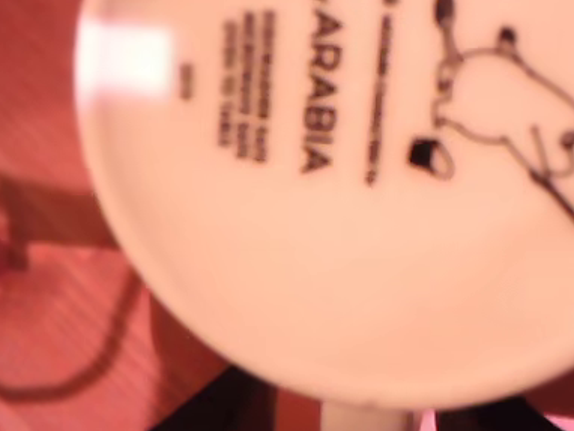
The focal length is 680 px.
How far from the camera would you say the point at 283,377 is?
0.253 feet

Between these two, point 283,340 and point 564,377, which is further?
point 564,377

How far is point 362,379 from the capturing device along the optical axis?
0.246ft

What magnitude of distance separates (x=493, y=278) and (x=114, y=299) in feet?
0.40

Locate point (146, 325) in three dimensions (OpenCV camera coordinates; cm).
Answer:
(-3.5, 2.7, 17.4)

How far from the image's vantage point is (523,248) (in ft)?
0.23

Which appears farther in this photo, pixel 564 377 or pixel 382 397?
pixel 564 377

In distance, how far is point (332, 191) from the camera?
0.07 metres

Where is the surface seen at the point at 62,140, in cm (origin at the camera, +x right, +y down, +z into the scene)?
(-5.4, -1.8, 17.1)

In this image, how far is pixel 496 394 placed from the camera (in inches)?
2.85

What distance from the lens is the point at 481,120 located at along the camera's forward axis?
0.07 metres

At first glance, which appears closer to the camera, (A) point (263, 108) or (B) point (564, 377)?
(A) point (263, 108)

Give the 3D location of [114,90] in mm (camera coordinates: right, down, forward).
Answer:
(-19, -14, 78)

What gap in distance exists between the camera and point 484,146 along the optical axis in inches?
2.78

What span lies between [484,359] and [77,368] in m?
0.14

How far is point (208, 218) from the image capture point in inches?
3.10

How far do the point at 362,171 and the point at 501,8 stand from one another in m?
0.02

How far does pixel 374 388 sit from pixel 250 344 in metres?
0.01

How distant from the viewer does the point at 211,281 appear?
7.9cm

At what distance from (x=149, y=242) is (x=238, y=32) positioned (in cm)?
2.6

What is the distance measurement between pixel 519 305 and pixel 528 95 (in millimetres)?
22
